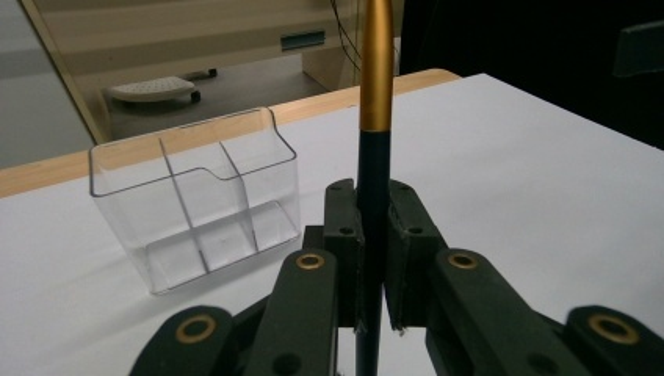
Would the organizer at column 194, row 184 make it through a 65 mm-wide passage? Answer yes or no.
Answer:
No.
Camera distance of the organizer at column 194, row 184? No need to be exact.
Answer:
Approximately 216 mm.
